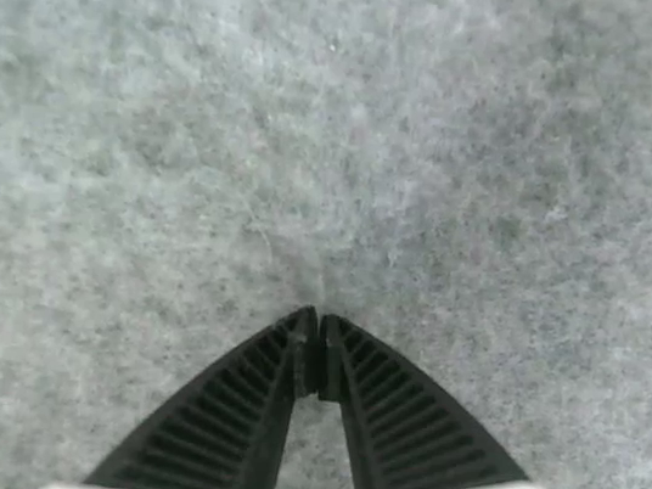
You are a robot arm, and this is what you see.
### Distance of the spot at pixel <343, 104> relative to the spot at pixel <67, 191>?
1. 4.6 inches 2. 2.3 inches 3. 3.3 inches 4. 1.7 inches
2. 2.3 inches

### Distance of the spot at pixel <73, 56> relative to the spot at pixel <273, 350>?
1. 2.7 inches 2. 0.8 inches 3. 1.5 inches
1. 2.7 inches

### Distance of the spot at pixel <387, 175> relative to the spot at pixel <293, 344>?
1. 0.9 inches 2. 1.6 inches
2. 1.6 inches

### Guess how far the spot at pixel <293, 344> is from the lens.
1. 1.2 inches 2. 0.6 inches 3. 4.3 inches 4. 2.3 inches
3. 4.3 inches

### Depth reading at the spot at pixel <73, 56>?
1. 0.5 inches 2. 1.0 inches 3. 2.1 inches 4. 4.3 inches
4. 4.3 inches

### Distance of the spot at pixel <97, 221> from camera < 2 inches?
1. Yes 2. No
2. No

